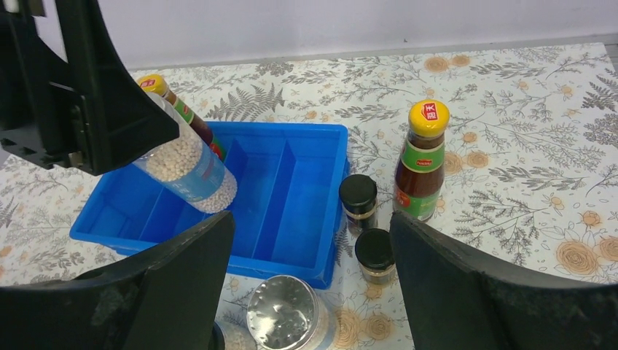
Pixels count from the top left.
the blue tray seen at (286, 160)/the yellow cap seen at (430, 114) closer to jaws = The yellow cap
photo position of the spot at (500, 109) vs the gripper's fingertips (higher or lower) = Higher
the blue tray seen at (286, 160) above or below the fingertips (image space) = Above
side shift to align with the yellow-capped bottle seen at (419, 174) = 10.7 centimetres to the right
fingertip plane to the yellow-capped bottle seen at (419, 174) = 12.2 centimetres
